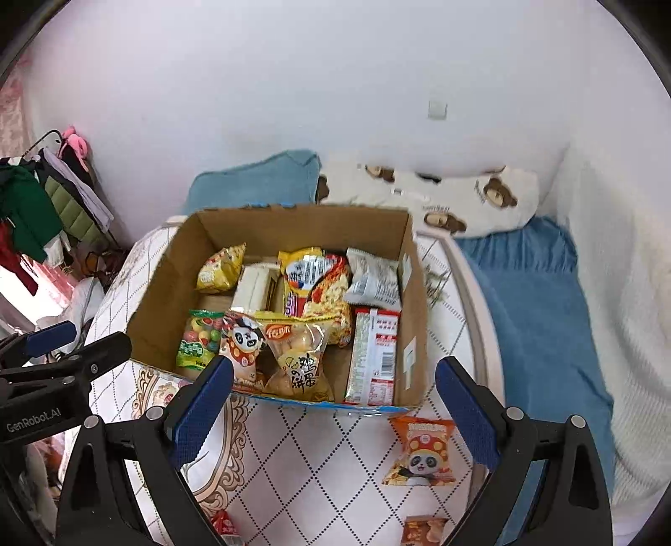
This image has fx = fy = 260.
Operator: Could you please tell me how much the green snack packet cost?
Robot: I'm afraid I can't tell what the green packet cost from this photo.
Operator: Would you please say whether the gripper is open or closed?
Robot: The gripper is open, with its jaws spread well apart.
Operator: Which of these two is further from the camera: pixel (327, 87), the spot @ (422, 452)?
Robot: pixel (327, 87)
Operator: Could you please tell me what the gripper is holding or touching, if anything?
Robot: Nothing that can be seen
